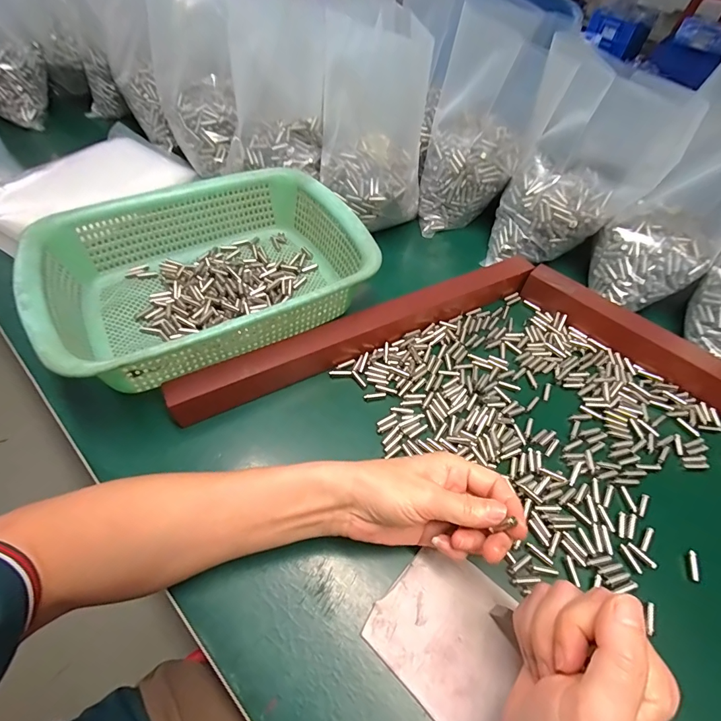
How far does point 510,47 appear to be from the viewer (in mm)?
378

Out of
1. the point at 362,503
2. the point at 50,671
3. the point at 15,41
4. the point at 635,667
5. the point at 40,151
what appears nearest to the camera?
the point at 635,667

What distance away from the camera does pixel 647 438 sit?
354mm

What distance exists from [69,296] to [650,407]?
0.564 m

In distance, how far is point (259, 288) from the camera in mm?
428

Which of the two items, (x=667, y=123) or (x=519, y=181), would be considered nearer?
(x=667, y=123)

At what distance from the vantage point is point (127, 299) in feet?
1.349

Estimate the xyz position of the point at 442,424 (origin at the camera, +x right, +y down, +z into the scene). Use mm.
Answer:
(74, 58, 353)

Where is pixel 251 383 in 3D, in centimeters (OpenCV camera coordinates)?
(-9.5, 2.0, 33.9)

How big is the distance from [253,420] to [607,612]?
0.282 metres

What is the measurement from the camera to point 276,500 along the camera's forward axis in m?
0.253

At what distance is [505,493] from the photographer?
0.252m

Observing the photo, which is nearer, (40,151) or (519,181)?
(519,181)

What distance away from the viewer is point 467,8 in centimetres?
39.5

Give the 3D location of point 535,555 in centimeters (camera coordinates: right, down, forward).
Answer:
(13.1, 14.5, 29.1)

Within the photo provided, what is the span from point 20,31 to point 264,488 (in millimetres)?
747

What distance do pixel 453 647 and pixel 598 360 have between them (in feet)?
0.999

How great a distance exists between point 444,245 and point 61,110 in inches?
26.20

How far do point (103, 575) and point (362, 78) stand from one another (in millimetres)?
493

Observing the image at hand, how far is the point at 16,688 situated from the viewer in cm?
33.3

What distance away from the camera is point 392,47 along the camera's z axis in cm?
40.4

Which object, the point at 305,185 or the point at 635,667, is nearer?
the point at 635,667

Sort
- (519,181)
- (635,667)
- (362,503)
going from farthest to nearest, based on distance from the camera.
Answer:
1. (519,181)
2. (362,503)
3. (635,667)
